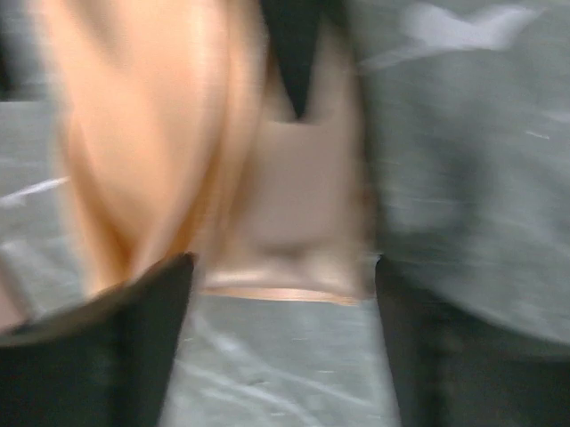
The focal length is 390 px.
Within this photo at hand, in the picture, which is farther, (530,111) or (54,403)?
(530,111)

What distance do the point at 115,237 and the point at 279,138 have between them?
10.5 centimetres

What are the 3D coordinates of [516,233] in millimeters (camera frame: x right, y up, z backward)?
(76, -7, -123)

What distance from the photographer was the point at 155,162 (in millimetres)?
183

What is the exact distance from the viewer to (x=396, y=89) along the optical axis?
0.128 metres

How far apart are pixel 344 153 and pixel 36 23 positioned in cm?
18.4

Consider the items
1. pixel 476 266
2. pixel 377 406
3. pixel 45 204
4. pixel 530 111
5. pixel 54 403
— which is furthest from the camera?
pixel 45 204

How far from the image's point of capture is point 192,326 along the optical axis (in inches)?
8.71

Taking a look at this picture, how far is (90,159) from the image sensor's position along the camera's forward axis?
196mm

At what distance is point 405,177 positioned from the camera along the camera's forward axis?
0.136 meters

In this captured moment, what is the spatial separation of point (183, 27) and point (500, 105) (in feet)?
0.392

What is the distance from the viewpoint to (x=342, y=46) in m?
0.132

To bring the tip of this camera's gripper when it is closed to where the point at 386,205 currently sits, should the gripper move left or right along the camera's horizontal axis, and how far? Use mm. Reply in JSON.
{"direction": "right", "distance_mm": 39}

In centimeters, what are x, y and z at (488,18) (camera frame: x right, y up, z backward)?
(5.9, 5.7, -10.9)

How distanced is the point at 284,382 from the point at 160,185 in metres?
0.118

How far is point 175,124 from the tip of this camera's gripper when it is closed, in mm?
77

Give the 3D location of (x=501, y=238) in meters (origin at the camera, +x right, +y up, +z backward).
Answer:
(0.073, -0.009, -0.126)

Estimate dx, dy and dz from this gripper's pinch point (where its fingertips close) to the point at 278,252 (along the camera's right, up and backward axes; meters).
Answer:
(-0.001, 0.003, -0.005)

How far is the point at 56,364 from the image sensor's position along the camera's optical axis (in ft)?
0.219

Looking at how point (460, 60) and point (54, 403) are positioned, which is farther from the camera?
point (460, 60)

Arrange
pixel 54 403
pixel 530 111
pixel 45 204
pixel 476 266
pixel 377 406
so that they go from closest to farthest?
pixel 54 403 < pixel 530 111 < pixel 476 266 < pixel 377 406 < pixel 45 204

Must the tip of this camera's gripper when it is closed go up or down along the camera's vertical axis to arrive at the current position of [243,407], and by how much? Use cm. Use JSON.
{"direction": "down", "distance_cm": 9.5}

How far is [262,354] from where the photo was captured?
20.1cm

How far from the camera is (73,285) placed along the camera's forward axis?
272 mm

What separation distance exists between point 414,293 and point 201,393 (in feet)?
0.611

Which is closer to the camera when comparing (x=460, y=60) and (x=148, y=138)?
(x=460, y=60)

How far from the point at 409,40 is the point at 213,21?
0.239ft
